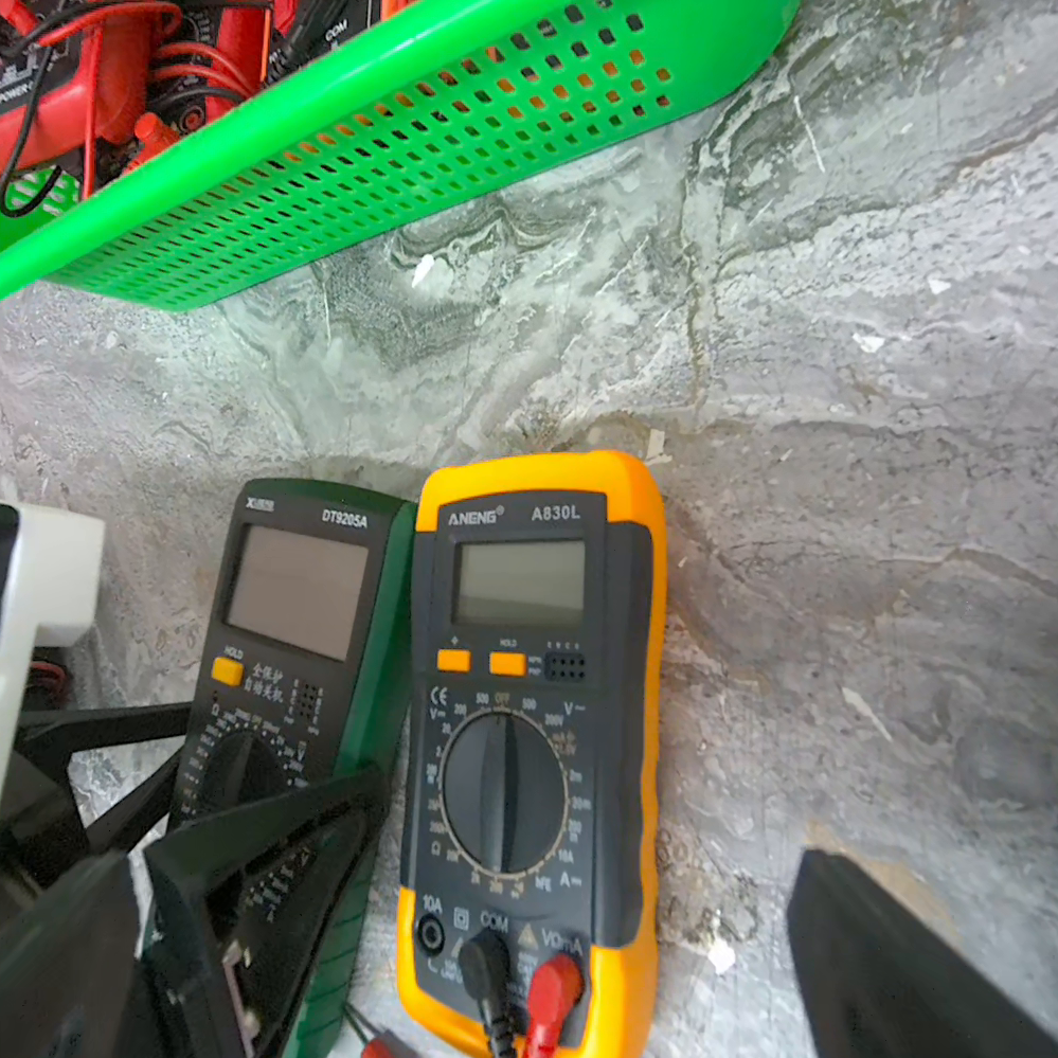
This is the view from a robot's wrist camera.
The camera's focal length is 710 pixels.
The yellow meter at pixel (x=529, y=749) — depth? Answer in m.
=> 0.180 metres from the camera.
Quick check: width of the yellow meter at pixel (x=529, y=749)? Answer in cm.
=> I'd put it at 6.6 centimetres.
